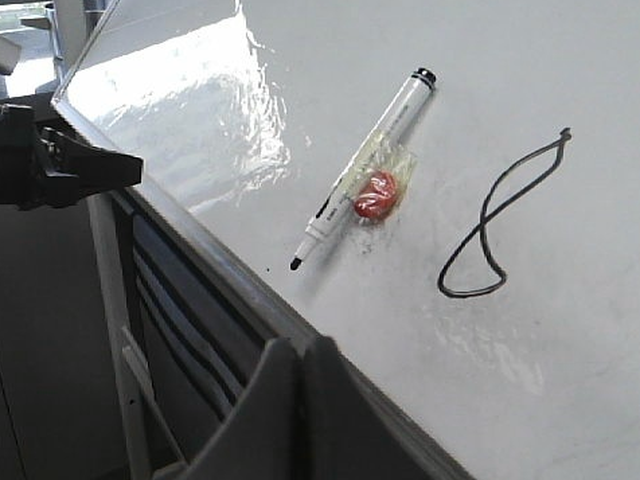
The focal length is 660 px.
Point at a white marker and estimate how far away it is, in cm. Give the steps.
Pixel: (418, 88)
Edges: (292, 269), (429, 72)
Apparent size = sqrt((429 - 292)^2 + (269 - 72)^2) = 240 px
True size ≈ 14.3 cm
Depth = focal length * true size / apparent size = 660 * 14.3 / 240 = 39.3 cm
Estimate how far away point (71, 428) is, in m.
1.225
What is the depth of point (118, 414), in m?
1.260
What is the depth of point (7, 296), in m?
1.083
